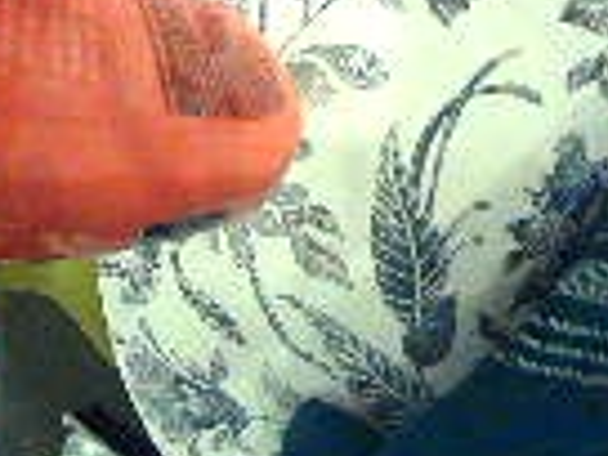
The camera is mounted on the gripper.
How far from the camera would you say the spot at pixel (543, 234) is? Round it. Reply in plain English.
I'd say 13cm.
Please tell me the depth of the spot at pixel (257, 2) as seen from the camera. Round it. Reply in plain English.
Around 15cm.
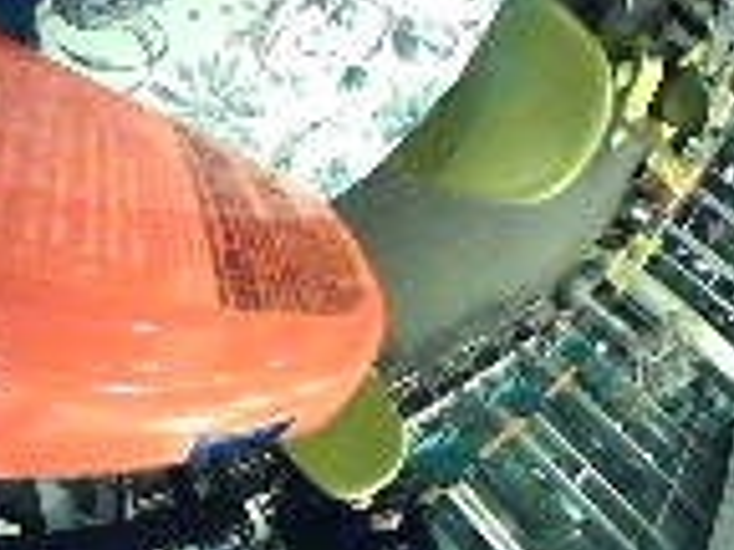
How far from the camera would you say the spot at pixel (654, 241) is? Round it. Reply in plain English.
I'd say 380cm.
Please tell me the depth of the spot at pixel (609, 313) as seen from the camera. Round it. Reply in plain English.
Around 383cm.
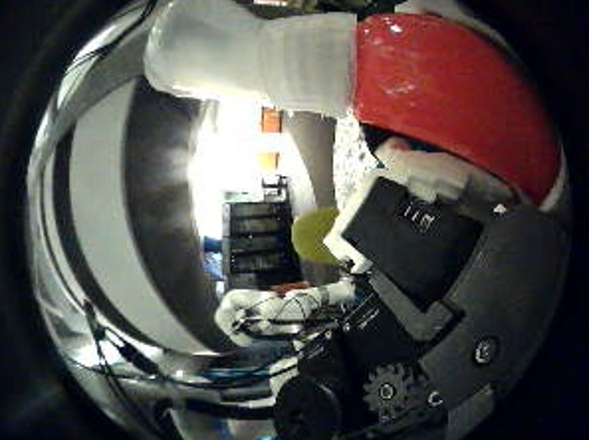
How far from the camera would you say the spot at pixel (316, 141) is? Round it. Reply in plain English.
I'd say 233cm.
Please tell me the depth of the spot at pixel (189, 155) as seen from the camera. Round it. Reply in plain English.
Around 217cm.
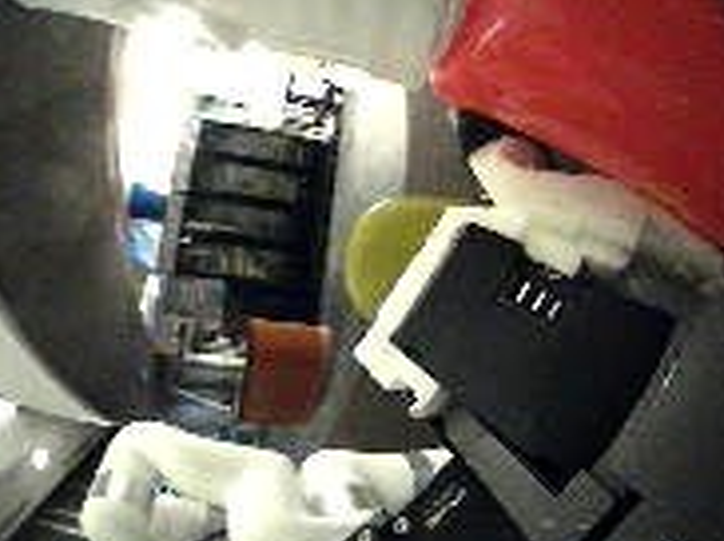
How far from the camera would you say the spot at pixel (340, 344) is? Round it. Reply in plain English.
I'd say 282cm.
Please tell me the depth of the spot at pixel (284, 367) as seen from the camera. Round it. Reply in plain English.
Around 269cm.
